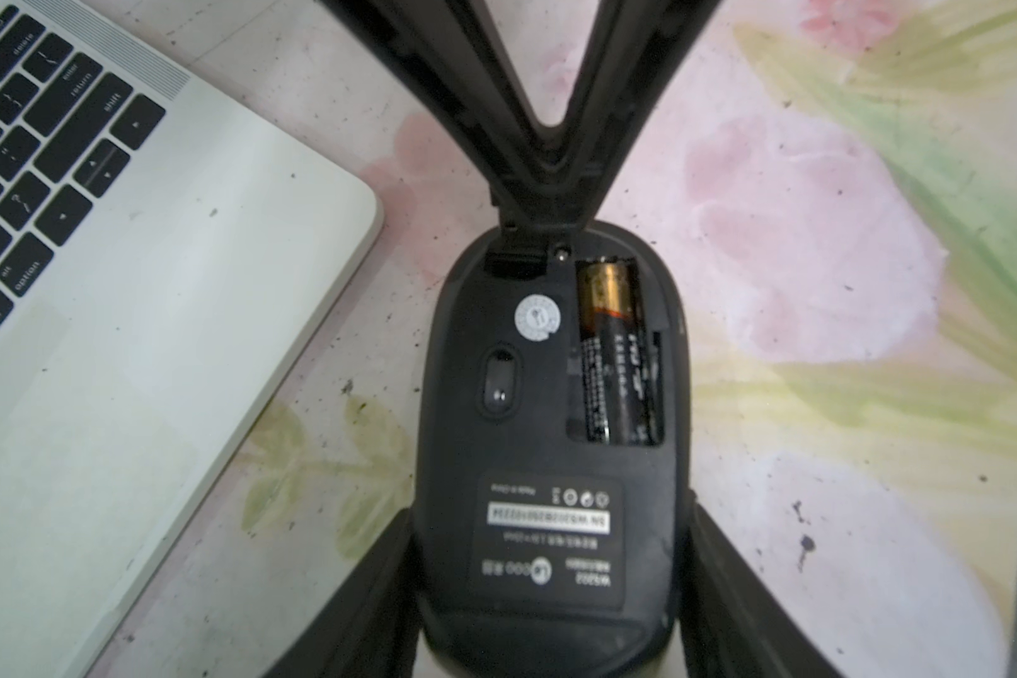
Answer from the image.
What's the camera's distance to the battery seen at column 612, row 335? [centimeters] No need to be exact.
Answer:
About 9 cm
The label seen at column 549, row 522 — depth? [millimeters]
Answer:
About 80 mm
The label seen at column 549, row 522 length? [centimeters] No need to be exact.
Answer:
About 3 cm
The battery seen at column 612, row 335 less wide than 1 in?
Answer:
Yes
